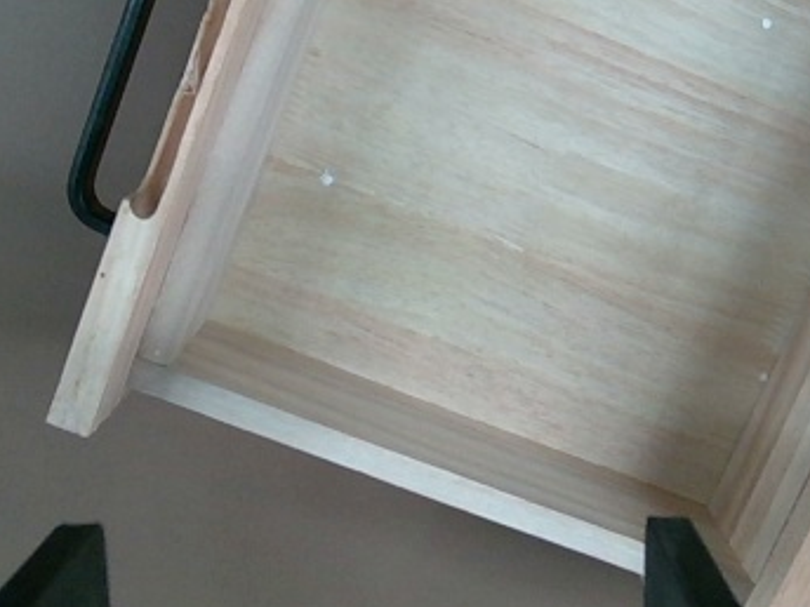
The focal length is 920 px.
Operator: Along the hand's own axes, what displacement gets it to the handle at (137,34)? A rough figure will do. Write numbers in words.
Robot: Left by eleven centimetres, then up by eight centimetres, then forward by twenty-two centimetres
